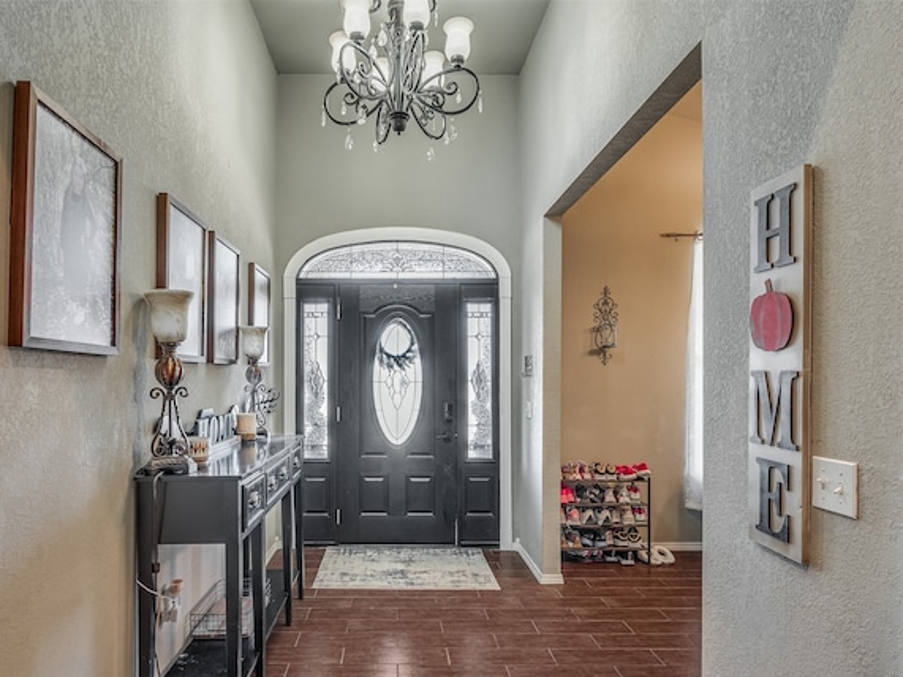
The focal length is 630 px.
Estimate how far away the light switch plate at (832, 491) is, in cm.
138.6
